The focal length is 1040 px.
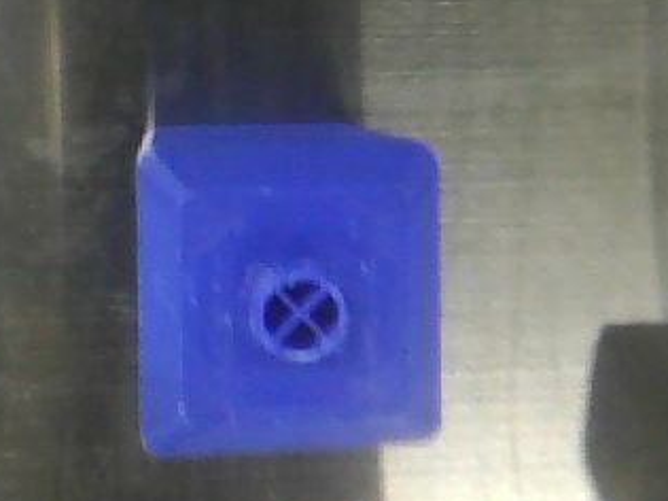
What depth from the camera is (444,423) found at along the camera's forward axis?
22.5 cm

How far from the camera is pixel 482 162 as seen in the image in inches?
8.65

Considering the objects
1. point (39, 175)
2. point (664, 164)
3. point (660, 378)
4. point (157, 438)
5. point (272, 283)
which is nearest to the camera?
point (660, 378)

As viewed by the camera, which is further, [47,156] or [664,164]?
[664,164]

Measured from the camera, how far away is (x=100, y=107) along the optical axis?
0.205m

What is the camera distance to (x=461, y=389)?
0.737 feet

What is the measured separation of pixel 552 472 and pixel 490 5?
98mm

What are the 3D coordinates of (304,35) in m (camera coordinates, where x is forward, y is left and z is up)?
(0.210, 0.006, 0.043)

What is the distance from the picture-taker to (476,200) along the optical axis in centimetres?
22.0

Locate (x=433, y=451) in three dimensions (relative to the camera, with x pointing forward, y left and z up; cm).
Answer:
(22.6, -2.0, -4.1)

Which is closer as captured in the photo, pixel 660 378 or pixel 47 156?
pixel 660 378

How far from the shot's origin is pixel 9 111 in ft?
0.663

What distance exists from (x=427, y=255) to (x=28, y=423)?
0.318 ft

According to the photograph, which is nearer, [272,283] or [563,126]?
[272,283]

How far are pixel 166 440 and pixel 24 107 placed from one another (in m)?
0.077

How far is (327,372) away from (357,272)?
0.014 metres

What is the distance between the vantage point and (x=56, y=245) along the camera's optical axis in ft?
0.677

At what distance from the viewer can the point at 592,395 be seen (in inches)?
4.61

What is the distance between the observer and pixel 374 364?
15.0 centimetres

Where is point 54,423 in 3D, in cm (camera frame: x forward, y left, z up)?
(21.2, 5.6, -3.5)

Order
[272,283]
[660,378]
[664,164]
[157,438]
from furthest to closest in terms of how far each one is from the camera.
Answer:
[664,164]
[157,438]
[272,283]
[660,378]

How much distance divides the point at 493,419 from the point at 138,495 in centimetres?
7.5
